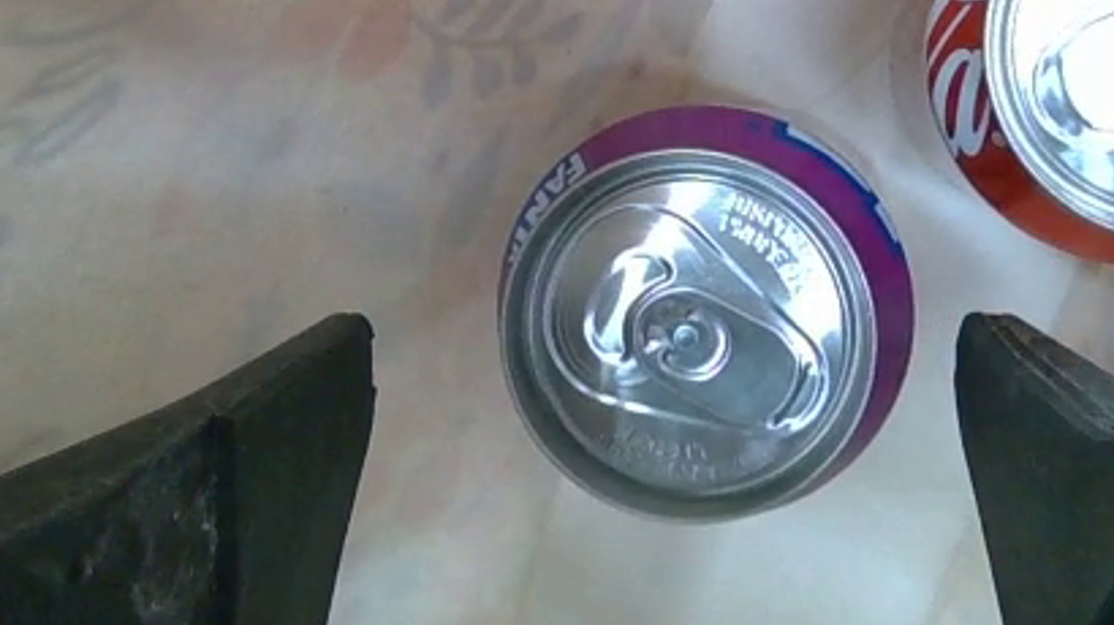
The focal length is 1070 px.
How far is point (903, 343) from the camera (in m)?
0.158
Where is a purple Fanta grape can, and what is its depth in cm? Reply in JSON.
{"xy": [705, 297], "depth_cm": 15.1}
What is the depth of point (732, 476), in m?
0.156
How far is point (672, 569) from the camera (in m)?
0.274
